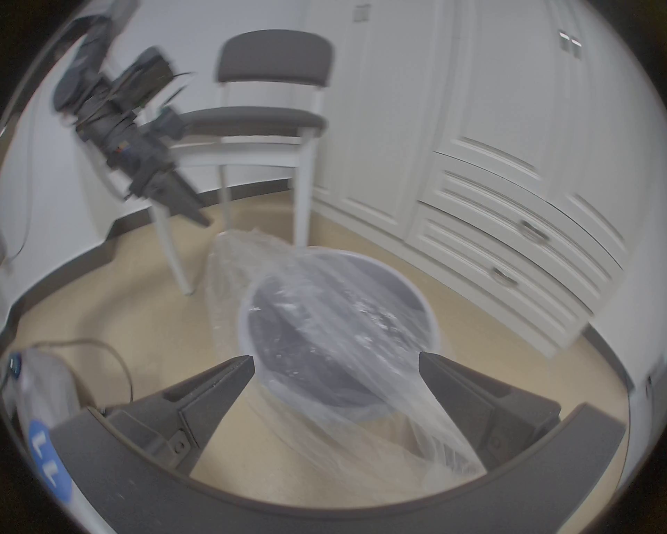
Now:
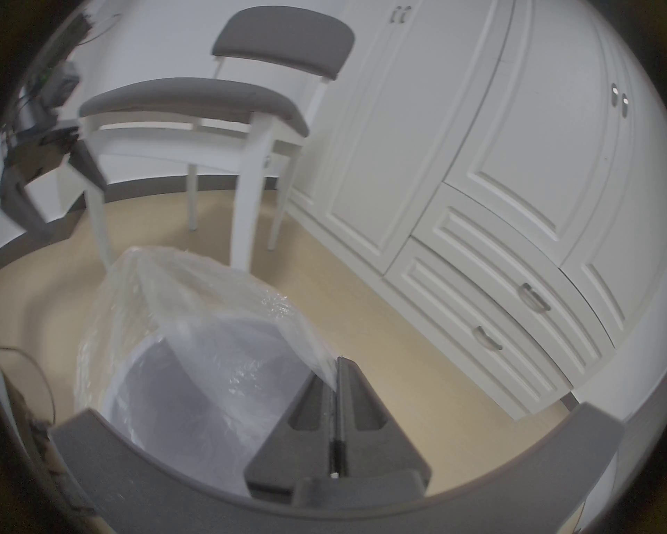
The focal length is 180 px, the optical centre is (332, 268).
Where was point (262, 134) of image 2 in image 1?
[306, 143]
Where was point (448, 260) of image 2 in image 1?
[453, 214]
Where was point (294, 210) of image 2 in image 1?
[312, 204]
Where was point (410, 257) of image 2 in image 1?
[422, 219]
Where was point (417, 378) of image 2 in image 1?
[448, 319]
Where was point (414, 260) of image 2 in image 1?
[426, 221]
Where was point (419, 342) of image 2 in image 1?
[445, 292]
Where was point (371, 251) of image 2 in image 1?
[388, 222]
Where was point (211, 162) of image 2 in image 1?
[274, 164]
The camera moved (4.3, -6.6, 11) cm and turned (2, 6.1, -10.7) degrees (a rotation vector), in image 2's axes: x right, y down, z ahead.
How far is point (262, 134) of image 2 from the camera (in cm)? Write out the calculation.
Same point in image 1: (306, 143)
Lens distortion: too large to triangulate
Depth by eye ≈ 15.2 cm
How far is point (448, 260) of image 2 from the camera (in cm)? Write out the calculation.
Same point in image 1: (453, 214)
Lens distortion: too large to triangulate
Depth by eye ≈ 46.5 cm
